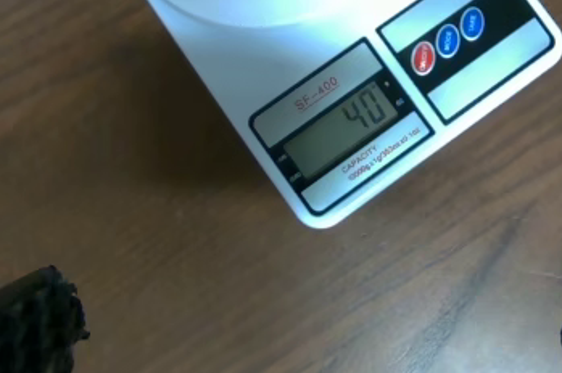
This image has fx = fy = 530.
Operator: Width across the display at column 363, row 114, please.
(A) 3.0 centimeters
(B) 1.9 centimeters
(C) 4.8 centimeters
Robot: (B) 1.9 centimeters
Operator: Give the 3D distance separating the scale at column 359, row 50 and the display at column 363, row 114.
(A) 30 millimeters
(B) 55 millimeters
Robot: (A) 30 millimeters
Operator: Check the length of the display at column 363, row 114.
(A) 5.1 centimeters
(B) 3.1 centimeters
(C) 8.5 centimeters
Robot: (A) 5.1 centimeters
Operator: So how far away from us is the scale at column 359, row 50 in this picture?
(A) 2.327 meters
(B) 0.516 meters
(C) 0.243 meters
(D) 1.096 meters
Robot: (C) 0.243 meters
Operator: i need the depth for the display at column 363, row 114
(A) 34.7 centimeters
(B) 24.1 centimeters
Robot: (B) 24.1 centimeters
